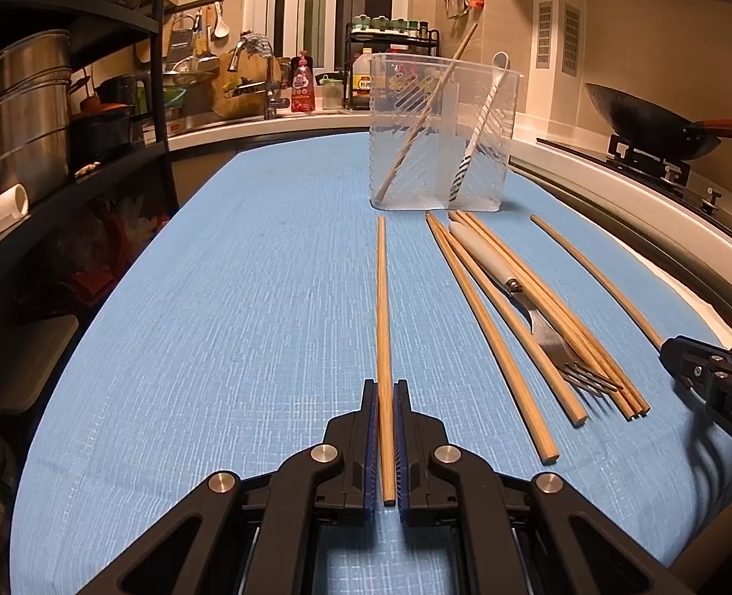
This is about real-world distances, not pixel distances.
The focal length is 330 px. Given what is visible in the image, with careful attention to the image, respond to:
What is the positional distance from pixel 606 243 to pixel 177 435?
14.83 inches

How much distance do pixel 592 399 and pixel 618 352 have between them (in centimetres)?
4.7

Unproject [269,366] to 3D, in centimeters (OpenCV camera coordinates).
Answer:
(-4.5, 3.1, 14.5)

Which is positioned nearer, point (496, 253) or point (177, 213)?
point (496, 253)

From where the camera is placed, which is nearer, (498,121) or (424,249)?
(424,249)

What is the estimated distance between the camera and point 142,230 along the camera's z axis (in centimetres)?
79.6

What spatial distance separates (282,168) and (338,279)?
34.0 centimetres

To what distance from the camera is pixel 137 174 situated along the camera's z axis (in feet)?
2.456

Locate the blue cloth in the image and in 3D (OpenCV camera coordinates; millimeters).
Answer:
(226,333), at (-74, 18, 163)

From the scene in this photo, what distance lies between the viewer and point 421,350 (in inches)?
6.02

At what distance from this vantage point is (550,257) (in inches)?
9.27

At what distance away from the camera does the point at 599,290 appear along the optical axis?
0.196 meters

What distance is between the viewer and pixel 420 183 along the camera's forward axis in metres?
0.304

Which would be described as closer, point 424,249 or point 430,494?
point 430,494

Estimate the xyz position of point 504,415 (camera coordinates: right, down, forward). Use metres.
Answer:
(0.056, 0.048, 0.120)

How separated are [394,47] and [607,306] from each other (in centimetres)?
143.6

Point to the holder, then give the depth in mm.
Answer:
[443,135], 279 mm

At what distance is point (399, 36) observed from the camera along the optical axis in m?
1.056

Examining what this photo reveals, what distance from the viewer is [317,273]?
211 mm
